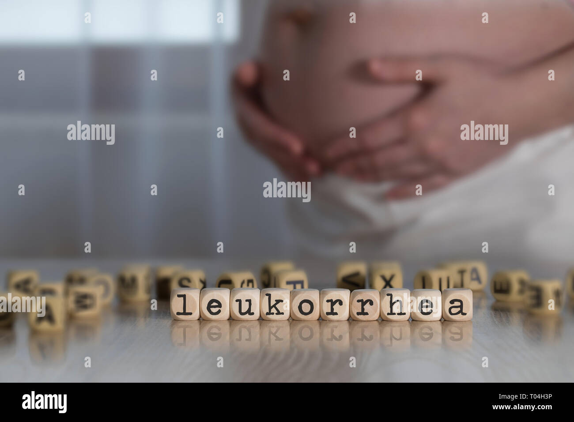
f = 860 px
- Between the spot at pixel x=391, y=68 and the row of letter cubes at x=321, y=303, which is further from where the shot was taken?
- the spot at pixel x=391, y=68
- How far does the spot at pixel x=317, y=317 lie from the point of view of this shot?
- 29.1cm
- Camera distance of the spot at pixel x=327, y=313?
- 29.0cm
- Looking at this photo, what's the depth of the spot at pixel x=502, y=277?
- 32.2cm
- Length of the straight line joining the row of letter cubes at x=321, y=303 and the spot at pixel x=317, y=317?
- 0.5cm
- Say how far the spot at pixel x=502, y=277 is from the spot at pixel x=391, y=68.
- 14.2cm
